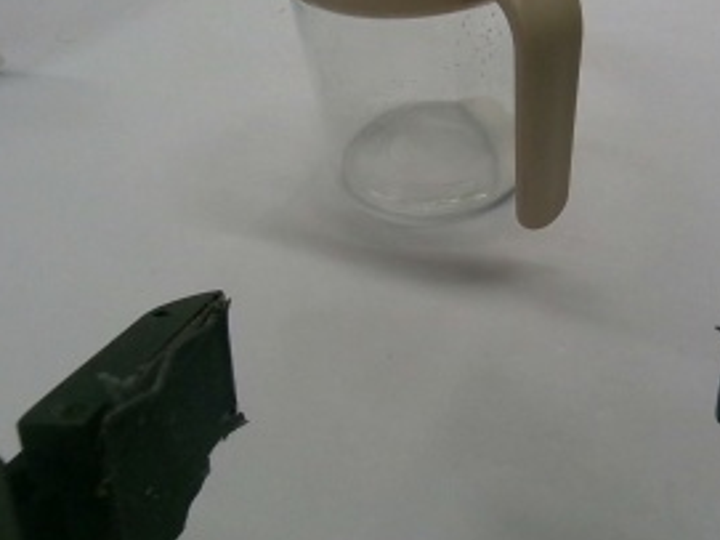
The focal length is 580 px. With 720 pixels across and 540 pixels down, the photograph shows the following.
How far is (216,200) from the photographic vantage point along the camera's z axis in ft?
0.772

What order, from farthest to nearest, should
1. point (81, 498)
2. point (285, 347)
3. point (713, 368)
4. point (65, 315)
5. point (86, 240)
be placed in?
1. point (86, 240)
2. point (65, 315)
3. point (285, 347)
4. point (713, 368)
5. point (81, 498)

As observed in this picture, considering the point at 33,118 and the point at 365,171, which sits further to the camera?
the point at 33,118

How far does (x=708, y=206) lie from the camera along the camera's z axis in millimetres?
194

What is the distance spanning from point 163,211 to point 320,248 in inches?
2.73

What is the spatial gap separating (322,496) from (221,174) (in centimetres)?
14.4

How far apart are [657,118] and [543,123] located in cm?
11.9

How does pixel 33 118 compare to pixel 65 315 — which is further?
pixel 33 118

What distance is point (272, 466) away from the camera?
15.8cm

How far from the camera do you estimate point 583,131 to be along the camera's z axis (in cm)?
23.1

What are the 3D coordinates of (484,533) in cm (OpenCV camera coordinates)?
(3.1, 6.5, 13.7)

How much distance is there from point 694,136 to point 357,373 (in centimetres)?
16.6

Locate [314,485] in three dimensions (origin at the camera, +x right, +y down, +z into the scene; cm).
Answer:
(-1.1, 5.7, 15.3)

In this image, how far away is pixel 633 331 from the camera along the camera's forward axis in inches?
6.54

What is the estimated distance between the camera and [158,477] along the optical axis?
0.247 feet

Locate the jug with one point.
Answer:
(439,94)

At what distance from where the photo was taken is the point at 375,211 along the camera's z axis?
0.716 feet

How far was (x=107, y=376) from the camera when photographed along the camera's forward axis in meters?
0.073
